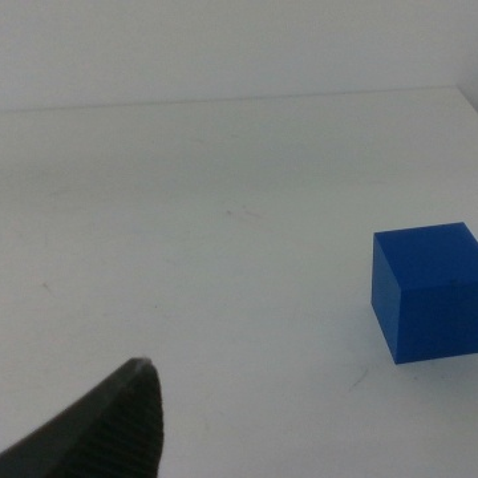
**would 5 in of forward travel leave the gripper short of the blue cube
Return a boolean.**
True

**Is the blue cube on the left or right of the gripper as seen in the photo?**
Right

